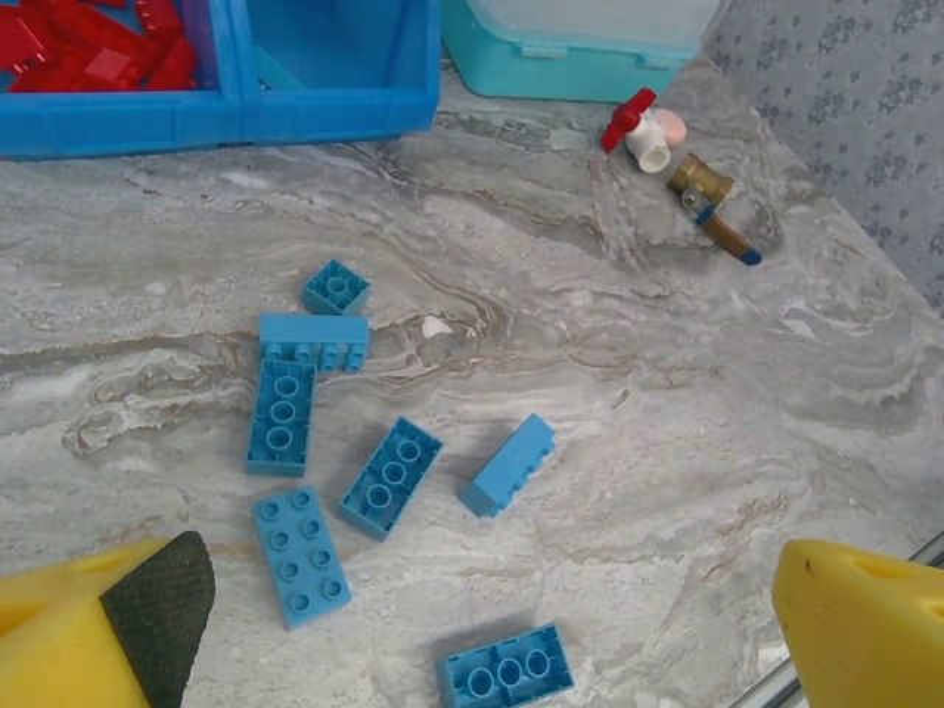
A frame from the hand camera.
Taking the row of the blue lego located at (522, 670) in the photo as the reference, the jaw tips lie above it.
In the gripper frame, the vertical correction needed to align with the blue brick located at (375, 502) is 0.142 m down.
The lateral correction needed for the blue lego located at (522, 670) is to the right.
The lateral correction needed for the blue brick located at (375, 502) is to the left.
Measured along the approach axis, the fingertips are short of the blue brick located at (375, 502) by 0.186 m.
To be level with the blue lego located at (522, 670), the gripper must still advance 0.127 m.
